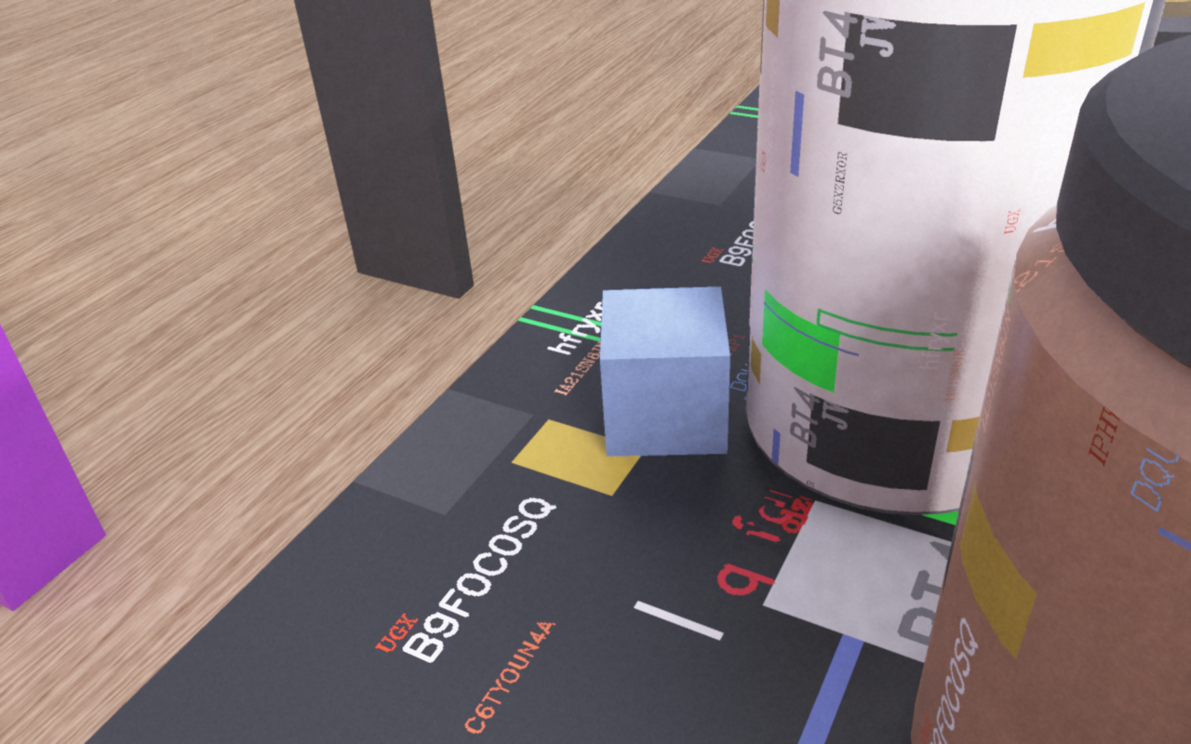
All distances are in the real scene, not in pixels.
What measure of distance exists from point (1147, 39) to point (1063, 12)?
2.3 centimetres

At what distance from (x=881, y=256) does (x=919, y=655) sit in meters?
0.074

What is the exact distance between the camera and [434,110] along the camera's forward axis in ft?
5.467

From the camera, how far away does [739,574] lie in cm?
20.1

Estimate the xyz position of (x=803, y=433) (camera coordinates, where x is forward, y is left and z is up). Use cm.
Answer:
(20.6, -4.3, -1.3)

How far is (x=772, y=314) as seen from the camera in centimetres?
20.0

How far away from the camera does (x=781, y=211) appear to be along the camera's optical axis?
18.5 centimetres

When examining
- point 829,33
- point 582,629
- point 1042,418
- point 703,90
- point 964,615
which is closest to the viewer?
point 1042,418

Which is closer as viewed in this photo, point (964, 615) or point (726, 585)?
point (964, 615)

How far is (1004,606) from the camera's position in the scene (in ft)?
0.384

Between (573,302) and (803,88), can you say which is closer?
(803,88)

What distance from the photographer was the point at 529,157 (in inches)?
93.25

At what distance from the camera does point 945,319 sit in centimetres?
17.6

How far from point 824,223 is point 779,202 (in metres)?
0.012

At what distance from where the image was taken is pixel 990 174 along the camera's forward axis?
159 mm

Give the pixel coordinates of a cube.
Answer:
[664, 371]

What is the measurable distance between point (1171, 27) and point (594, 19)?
118.58 inches

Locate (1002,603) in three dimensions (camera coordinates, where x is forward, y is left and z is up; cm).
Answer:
(11.7, -4.8, -2.7)
